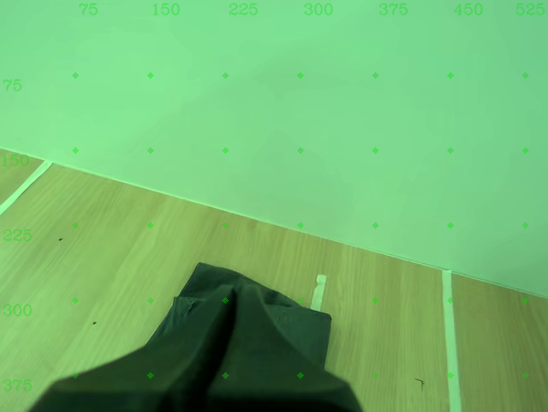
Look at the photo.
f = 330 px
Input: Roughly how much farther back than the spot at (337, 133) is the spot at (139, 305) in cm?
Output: 5.5
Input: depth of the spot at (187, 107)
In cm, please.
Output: 35.6
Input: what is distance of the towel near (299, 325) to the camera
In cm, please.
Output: 36.6
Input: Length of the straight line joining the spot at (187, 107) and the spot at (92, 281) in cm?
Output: 23.9
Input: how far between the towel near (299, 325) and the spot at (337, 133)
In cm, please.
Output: 21.0
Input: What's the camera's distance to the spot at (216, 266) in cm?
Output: 40.2
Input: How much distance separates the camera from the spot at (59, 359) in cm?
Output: 34.4
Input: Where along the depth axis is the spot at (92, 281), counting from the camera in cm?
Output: 39.9
